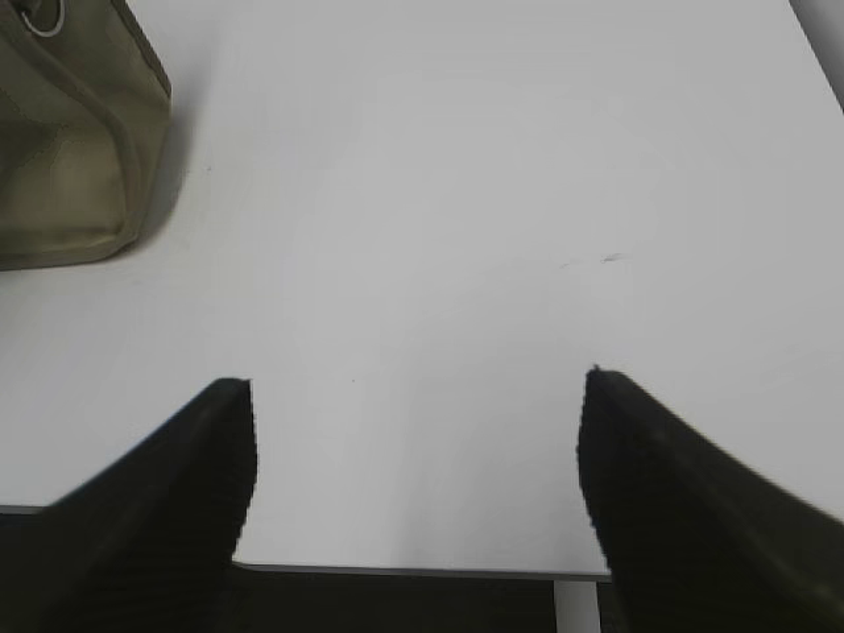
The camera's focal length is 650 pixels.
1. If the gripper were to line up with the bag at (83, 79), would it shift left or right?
Left.
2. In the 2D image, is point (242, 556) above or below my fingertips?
Below.
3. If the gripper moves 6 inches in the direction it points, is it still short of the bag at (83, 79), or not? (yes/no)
Yes.
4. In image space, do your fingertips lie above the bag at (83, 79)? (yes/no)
No.
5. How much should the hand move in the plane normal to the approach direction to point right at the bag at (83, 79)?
Left: 7.3 inches; up: 1.2 inches.
